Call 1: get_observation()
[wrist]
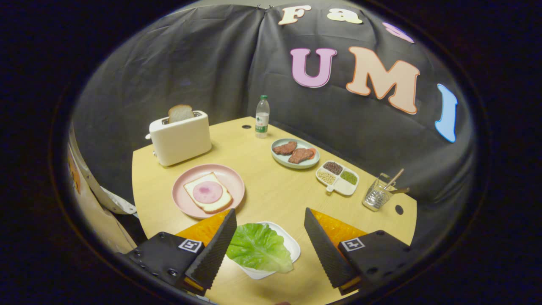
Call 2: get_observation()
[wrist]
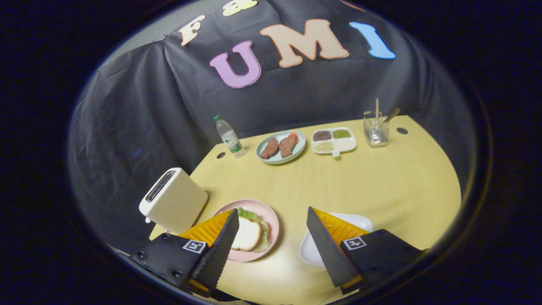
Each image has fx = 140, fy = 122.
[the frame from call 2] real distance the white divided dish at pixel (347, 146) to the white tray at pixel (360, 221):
286 mm.
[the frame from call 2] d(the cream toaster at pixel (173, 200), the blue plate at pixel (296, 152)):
427 mm.
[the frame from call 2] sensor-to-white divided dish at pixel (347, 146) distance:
420 mm.
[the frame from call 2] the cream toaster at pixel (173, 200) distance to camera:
305 mm.
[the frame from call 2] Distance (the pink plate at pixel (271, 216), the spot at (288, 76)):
667 mm.
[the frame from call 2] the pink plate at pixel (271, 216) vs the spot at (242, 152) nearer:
The pink plate at pixel (271, 216).
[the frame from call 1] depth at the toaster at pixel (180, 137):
374 mm.
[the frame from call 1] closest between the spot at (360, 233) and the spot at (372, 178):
The spot at (360, 233).
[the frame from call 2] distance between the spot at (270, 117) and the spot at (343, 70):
491 mm.
